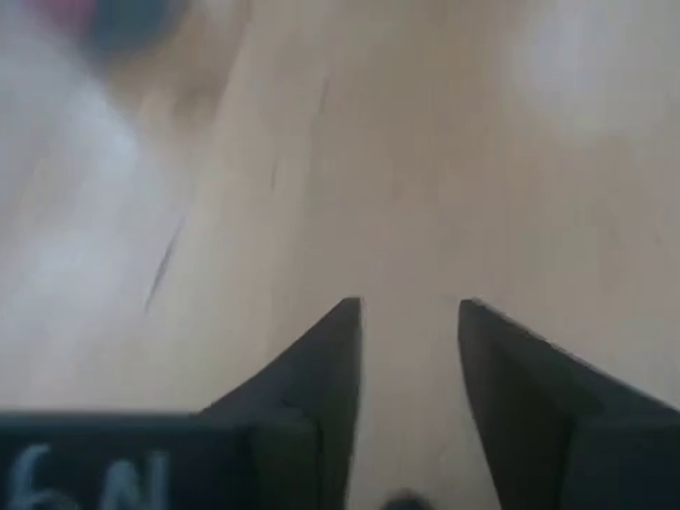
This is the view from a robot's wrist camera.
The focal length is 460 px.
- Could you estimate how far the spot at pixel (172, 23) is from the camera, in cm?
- 25.6 centimeters.
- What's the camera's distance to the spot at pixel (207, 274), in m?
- 0.163 meters.
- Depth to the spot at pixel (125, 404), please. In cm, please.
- 14.7 centimeters.
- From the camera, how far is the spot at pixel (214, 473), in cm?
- 3.5 centimeters.
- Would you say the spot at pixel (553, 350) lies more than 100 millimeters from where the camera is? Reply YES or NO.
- NO.
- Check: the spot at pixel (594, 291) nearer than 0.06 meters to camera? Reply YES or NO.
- NO.
